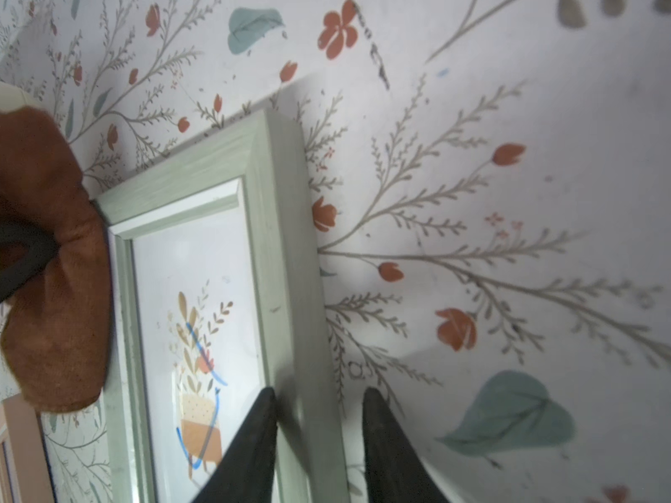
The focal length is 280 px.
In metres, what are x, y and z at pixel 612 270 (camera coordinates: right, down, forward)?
(0.065, 0.004, 0.070)

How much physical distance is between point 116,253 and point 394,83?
0.161 m

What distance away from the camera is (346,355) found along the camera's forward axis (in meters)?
0.104

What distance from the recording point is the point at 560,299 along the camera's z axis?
0.074 metres

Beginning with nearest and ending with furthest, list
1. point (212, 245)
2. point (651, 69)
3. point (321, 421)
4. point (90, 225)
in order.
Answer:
1. point (651, 69)
2. point (321, 421)
3. point (212, 245)
4. point (90, 225)

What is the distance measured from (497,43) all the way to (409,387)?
97 millimetres

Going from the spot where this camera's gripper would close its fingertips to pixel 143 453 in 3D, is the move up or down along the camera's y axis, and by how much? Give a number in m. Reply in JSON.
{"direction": "down", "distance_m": 0.056}

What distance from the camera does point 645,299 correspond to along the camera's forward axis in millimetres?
67

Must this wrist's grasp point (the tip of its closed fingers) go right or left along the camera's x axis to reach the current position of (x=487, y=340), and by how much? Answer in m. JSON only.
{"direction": "right", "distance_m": 0.048}

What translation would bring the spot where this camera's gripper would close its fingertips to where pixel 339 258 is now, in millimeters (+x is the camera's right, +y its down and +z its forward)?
(6, -47, 8)

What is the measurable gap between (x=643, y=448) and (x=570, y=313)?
30mm

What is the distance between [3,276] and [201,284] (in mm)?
92

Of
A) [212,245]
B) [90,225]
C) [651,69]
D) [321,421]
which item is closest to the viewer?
[651,69]

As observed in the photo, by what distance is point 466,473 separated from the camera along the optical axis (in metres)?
0.087

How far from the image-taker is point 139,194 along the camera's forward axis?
0.429ft

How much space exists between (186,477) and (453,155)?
0.183m

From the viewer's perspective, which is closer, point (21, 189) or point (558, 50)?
point (558, 50)

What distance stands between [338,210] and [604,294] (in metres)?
0.074

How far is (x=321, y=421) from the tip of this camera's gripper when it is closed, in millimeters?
5

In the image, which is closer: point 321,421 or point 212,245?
point 321,421

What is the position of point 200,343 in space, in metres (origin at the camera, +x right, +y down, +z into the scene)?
(-0.064, 0.040, 0.130)

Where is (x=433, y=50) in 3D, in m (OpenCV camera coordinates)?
(0.029, -0.056, 0.085)

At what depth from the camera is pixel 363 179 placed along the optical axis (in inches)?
3.84

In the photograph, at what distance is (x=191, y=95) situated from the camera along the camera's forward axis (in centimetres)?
13.9

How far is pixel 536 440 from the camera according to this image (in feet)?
0.257

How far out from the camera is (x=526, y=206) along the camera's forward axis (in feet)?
0.251

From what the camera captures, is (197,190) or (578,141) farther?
(197,190)
